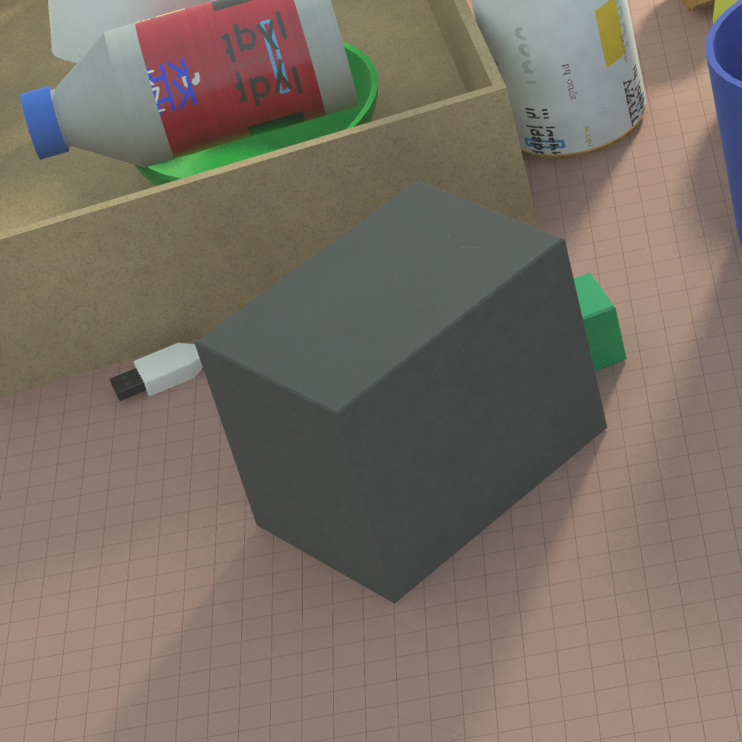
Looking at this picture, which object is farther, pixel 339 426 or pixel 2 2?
pixel 2 2

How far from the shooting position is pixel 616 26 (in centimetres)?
111.5

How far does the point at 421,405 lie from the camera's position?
0.915m

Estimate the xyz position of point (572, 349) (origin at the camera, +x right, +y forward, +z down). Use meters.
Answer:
(0.075, 0.961, -0.008)

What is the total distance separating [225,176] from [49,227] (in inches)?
2.94

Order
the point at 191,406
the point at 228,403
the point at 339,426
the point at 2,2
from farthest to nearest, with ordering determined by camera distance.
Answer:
the point at 2,2 → the point at 191,406 → the point at 228,403 → the point at 339,426

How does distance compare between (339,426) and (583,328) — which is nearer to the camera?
(339,426)

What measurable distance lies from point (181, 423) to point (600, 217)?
7.90 inches

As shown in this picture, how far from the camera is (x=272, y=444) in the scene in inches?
37.00

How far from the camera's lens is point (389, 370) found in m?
0.899

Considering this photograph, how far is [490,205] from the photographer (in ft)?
3.575

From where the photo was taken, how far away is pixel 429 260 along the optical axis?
946 millimetres

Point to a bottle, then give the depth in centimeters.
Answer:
[196, 81], 111.0 centimeters

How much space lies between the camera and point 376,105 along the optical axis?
3.972 ft

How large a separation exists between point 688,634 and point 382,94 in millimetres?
405

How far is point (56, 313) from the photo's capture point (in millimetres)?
1081

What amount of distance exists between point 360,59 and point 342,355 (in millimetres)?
301

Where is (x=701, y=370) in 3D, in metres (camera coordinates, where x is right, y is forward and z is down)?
(0.128, 1.006, 0.000)
